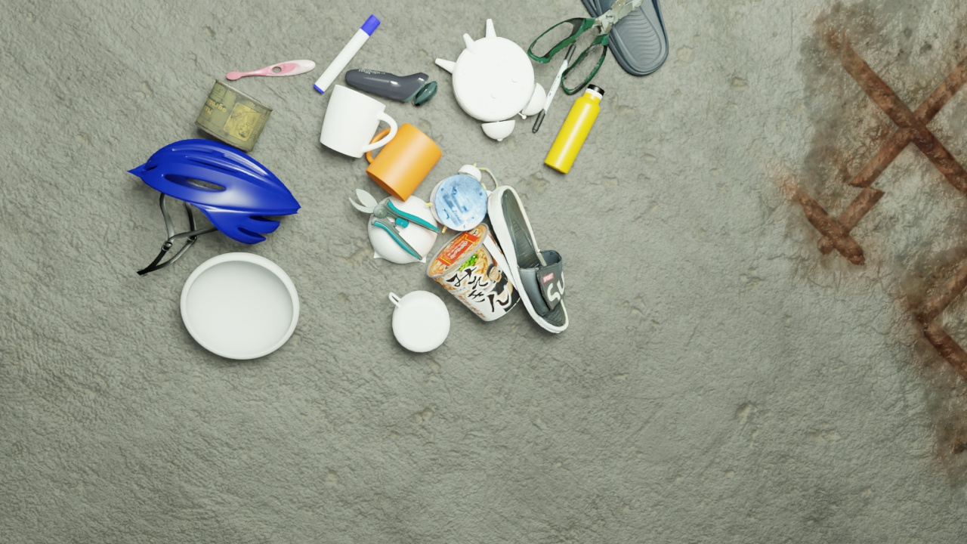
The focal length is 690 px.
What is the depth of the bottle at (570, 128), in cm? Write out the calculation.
Opposite edges: (598, 86), (554, 169)
Actual span parallel to the image plane ≈ 15.2 cm
Span in the image = sqrt((598 - 554)^2 + (169 - 86)^2) = 94 px
Depth = focal length * actual span / span in the image = 690 * 15.2 / 94 = 111.6 cm
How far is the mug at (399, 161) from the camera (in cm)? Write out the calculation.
Opposite edges: (426, 134), (382, 187)
Actual span parallel to the image plane ≈ 10.7 cm
Span in the image = sqrt((426 - 382)^2 + (187 - 134)^2) = 69 px
Depth = focal length * actual span / span in the image = 690 * 10.7 / 69 = 107.0 cm
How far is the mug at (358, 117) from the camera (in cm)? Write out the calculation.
Opposite edges: (327, 106), (396, 134)
Actual span parallel to the image plane ≈ 11.4 cm
Span in the image = sqrt((396 - 327)^2 + (134 - 106)^2) = 74 px
Depth = focal length * actual span / span in the image = 690 * 11.4 / 74 = 106.3 cm
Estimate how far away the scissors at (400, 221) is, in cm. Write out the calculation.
Opposite edges: (356, 189), (425, 262)
Actual span parallel to the image plane ≈ 15.6 cm
Span in the image = sqrt((425 - 356)^2 + (262 - 189)^2) = 100 px
Depth = focal length * actual span / span in the image = 690 * 15.6 / 100 = 107.6 cm
